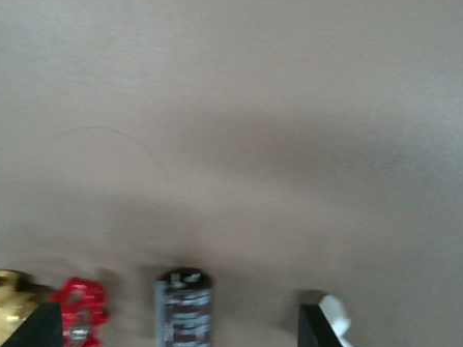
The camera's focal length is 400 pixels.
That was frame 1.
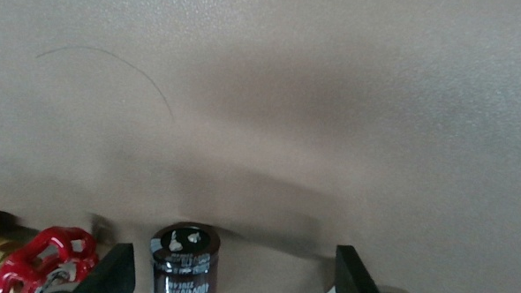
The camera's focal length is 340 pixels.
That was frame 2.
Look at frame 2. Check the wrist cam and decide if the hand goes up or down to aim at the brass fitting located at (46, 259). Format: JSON {"result": "up"}
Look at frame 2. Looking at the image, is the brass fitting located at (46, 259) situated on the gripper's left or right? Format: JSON {"result": "left"}
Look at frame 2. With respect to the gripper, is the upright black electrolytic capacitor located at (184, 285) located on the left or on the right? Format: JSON {"result": "left"}
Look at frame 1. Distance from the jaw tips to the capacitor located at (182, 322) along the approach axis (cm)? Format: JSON {"result_cm": 3.5}
